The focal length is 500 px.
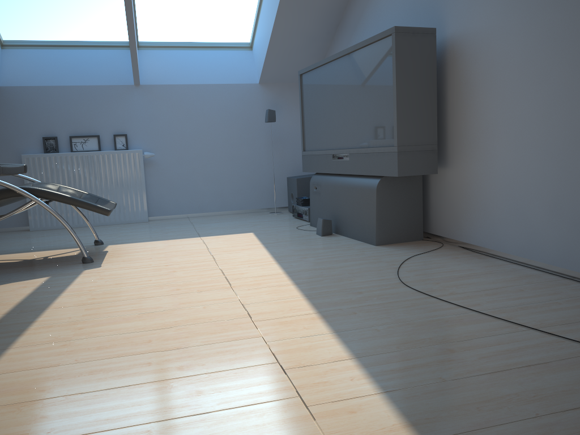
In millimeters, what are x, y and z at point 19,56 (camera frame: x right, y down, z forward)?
(-2877, -1714, 5342)

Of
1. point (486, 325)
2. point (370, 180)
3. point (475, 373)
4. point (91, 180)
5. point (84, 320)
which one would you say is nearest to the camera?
point (475, 373)

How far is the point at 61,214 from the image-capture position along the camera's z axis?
532 centimetres

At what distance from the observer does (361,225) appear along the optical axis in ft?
12.3

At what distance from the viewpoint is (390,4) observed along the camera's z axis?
13.3 ft

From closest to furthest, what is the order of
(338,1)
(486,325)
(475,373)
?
(475,373) → (486,325) → (338,1)

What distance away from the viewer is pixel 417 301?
2.23 meters

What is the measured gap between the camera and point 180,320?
6.97ft

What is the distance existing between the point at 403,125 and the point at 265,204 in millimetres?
2977

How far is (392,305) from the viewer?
2.19 metres

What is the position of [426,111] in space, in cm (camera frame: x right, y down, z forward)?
(90, -70, 331)

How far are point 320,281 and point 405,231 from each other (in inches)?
47.7

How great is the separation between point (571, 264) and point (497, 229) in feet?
1.85

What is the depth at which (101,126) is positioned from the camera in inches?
214

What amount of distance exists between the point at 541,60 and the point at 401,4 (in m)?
1.62

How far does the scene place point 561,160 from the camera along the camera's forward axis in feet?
8.15

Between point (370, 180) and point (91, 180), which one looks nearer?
point (370, 180)

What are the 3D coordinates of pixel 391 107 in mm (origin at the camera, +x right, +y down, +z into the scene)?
(671, -727, 3313)

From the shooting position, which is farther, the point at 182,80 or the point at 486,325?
the point at 182,80

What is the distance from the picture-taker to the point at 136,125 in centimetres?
554

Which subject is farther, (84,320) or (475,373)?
(84,320)

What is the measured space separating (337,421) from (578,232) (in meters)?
1.77

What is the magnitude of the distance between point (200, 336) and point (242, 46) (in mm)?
4778
